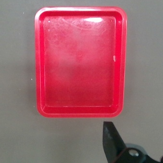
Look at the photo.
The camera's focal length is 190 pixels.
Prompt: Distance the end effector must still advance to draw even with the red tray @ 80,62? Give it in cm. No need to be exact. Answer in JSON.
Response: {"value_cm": 41}

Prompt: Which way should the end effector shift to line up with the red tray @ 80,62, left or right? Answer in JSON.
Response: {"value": "right"}

